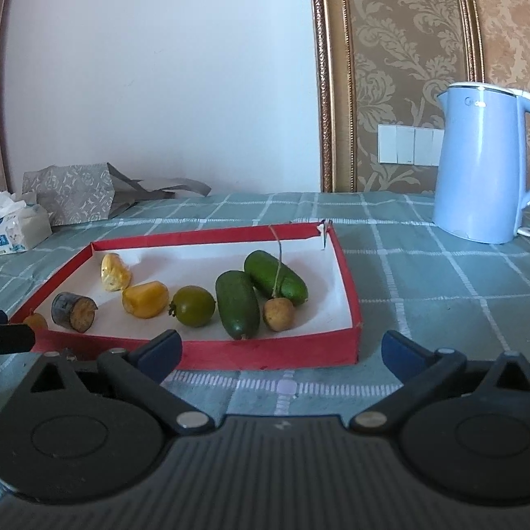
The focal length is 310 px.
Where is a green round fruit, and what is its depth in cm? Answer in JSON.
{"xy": [192, 305], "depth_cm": 23.8}
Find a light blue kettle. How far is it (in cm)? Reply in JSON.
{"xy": [490, 163], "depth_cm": 34.2}
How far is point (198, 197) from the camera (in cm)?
66.3
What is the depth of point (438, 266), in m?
0.322
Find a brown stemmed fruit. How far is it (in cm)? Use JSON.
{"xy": [277, 313], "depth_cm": 22.8}
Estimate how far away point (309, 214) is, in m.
0.499
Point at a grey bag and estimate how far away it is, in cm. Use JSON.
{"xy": [70, 195], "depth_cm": 53.0}
